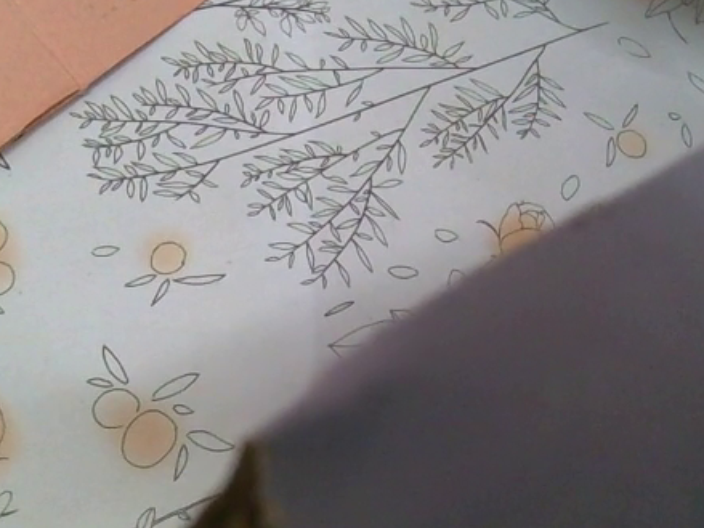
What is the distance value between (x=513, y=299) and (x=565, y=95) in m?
0.07

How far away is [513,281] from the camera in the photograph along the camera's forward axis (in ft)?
0.53

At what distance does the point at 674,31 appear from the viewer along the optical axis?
7.78 inches

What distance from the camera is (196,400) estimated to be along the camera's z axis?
14.0 centimetres

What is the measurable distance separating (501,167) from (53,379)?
0.406ft

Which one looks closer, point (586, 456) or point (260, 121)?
point (586, 456)

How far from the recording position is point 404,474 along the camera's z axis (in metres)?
0.14

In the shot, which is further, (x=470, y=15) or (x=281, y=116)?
(x=470, y=15)

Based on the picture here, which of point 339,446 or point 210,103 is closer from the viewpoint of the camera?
point 339,446

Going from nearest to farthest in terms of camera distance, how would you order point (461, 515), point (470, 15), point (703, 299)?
point (461, 515)
point (703, 299)
point (470, 15)

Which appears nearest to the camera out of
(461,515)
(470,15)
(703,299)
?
(461,515)

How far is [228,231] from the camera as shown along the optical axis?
0.15 m

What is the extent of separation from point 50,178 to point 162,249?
0.107ft

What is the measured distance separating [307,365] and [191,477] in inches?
1.41

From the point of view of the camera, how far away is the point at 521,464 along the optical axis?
143mm

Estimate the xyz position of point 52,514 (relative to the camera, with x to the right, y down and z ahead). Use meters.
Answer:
(-0.063, 0.053, 0.129)

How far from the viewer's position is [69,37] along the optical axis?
15.9 cm

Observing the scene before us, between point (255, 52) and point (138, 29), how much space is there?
3.0cm

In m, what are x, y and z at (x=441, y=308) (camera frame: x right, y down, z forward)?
(0.022, 0.011, 0.156)

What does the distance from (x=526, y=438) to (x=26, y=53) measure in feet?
0.50

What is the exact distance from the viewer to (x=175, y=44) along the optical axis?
17.1 centimetres

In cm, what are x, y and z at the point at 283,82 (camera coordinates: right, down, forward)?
(-1.8, -4.8, 17.2)

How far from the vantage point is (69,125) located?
159 mm
